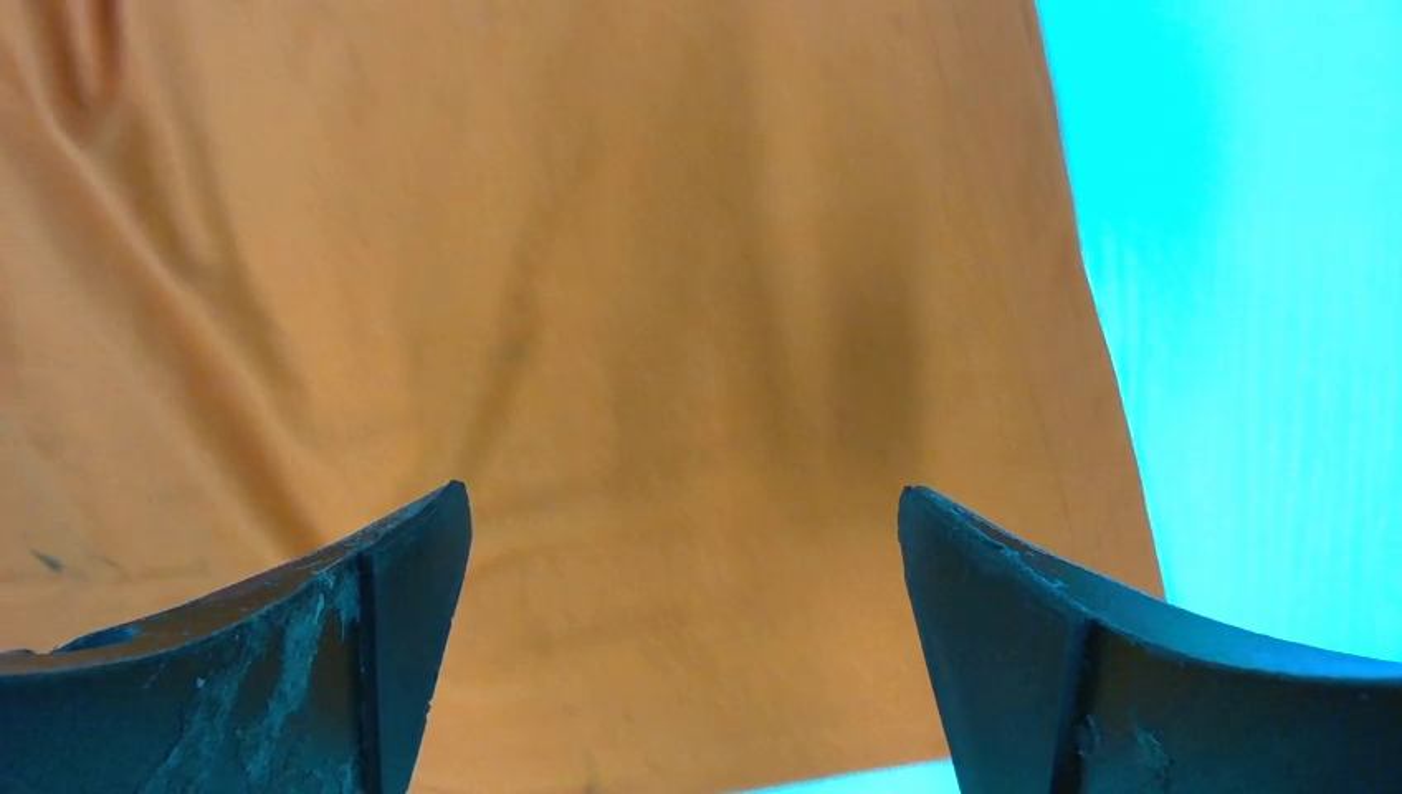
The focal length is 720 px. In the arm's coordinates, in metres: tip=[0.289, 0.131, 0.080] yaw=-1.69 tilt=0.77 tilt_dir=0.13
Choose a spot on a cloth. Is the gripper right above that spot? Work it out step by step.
Cloth: pixel (615, 257)
Going straight down, the gripper lands at: (735, 445)
Gap right in the picture ~ -0.035 m
Gap up in the picture ~ 0.054 m
Picture right, in the arm's axes = (cos(yaw), sin(yaw)) = (cos(-1.69), sin(-1.69)) = (-0.119, -0.993)
Picture up, in the arm's axes = (-sin(yaw), cos(yaw)) = (0.993, -0.119)
Move = gap right * picture right + gap up * picture up = -0.035 * (-0.119, -0.993) + 0.054 * (0.993, -0.119) = (0.058, 0.028) m
Goal = tip + move = (0.289, 0.131) + (0.058, 0.028) = (0.347, 0.159) m
Length of the move = sqrt(0.058**2 + 0.028**2) = 0.064 m
Lined up (within 0.02 m)? 0.064 >= 0.02, so no
